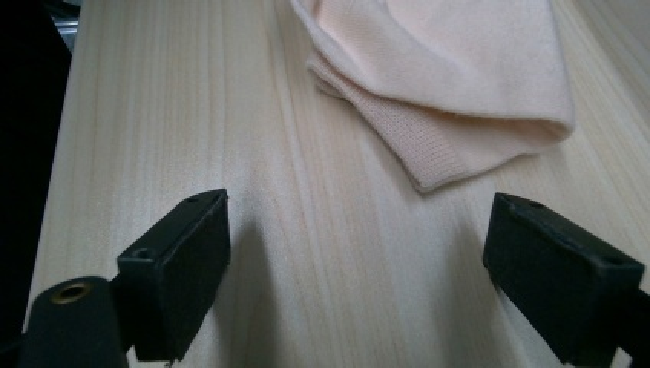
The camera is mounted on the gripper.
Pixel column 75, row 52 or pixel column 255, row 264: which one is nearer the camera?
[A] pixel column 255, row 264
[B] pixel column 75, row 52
[A]
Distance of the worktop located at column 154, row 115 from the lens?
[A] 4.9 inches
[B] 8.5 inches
[A]
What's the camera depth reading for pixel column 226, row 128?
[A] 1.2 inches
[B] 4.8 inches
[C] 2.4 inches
[B]
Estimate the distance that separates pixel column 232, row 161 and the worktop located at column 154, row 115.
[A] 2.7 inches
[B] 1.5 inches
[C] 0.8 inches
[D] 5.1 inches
[B]
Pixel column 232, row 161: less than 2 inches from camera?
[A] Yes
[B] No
[B]
